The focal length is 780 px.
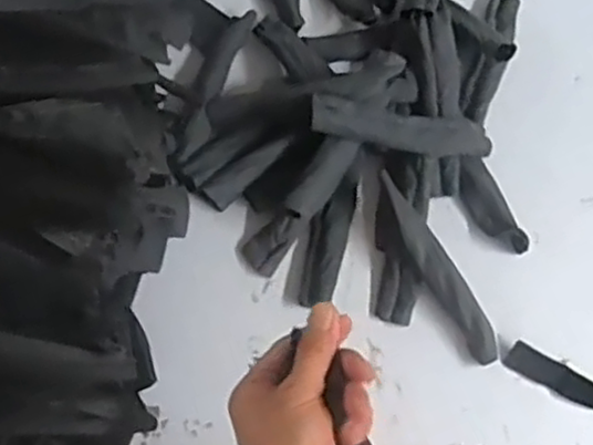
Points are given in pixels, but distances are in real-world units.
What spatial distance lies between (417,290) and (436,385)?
0.274ft

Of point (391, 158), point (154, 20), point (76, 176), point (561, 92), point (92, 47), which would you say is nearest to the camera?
point (76, 176)

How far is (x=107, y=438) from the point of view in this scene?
527mm

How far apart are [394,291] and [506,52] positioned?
0.274 meters

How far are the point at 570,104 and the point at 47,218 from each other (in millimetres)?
574

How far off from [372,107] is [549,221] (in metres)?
0.216

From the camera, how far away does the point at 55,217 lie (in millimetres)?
518

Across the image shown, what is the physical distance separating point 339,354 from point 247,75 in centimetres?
39.3

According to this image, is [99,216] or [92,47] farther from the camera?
[92,47]

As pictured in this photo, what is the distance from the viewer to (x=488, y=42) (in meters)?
0.793

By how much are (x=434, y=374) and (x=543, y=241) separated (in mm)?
177

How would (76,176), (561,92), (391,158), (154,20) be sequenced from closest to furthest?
1. (76,176)
2. (154,20)
3. (391,158)
4. (561,92)

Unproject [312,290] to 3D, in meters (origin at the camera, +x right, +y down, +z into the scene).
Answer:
(0.014, 0.061, 0.716)

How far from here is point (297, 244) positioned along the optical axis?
2.395 feet

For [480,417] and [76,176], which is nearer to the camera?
[76,176]

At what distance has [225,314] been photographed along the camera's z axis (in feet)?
2.330

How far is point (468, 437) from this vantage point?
698 millimetres

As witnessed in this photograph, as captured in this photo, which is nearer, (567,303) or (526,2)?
(567,303)

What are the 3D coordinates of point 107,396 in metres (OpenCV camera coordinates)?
(-0.126, 0.115, 0.521)

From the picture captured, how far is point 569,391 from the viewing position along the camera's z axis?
0.715 meters

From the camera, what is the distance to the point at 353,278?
0.740 meters

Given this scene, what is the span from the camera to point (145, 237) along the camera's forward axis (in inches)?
22.01

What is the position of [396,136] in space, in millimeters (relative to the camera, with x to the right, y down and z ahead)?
(91, -79, 713)
